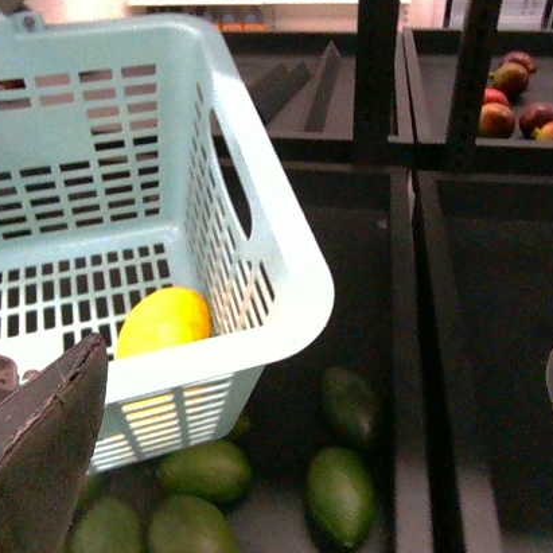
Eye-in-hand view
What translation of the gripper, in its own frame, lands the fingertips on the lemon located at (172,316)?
left: 8.6 centimetres, down: 16.5 centimetres and forward: 21.8 centimetres
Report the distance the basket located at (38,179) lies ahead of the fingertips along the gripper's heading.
32.4 centimetres
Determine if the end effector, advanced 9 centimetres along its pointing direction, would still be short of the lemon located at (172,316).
yes
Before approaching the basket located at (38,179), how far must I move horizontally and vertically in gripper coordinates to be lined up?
left: 21.0 centimetres and down: 10.8 centimetres
